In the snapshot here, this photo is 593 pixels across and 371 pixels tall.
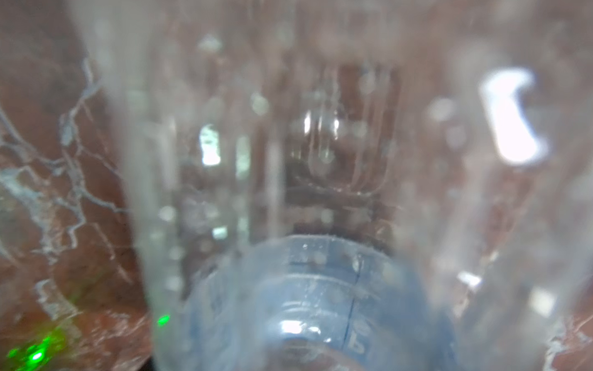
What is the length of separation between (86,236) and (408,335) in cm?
11.7

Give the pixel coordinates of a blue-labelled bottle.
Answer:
(297,293)

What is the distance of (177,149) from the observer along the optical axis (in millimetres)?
77

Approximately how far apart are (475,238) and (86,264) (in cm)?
13.1

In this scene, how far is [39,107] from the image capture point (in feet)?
0.229

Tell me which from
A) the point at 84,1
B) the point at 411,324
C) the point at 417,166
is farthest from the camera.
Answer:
the point at 411,324

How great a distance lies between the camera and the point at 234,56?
6.8cm

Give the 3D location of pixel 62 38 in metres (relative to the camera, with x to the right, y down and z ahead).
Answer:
(-0.053, -0.031, 0.064)

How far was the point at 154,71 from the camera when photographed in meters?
0.068

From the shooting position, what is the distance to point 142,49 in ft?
0.215

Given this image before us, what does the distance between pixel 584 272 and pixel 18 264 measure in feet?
0.673

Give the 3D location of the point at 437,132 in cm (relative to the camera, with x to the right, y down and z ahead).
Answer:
(4.1, -1.5, 8.0)

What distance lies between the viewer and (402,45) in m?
0.069

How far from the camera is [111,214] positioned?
0.084 metres

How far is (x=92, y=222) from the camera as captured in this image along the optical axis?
85mm

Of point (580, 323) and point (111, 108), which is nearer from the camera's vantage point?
point (111, 108)

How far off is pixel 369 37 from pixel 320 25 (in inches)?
0.50

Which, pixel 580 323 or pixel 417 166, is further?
pixel 580 323
